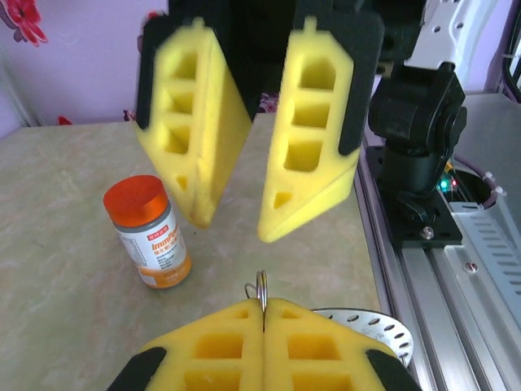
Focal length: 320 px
Operator: the orange-capped pill bottle at <138, 207> how wide
Reply in plain English.
Robot: That'd be about 5.0cm.
Operator: Give an estimate of the overall length of the orange-capped pill bottle at <138, 207>. Reply in plain English.
Robot: 11.3cm end to end.
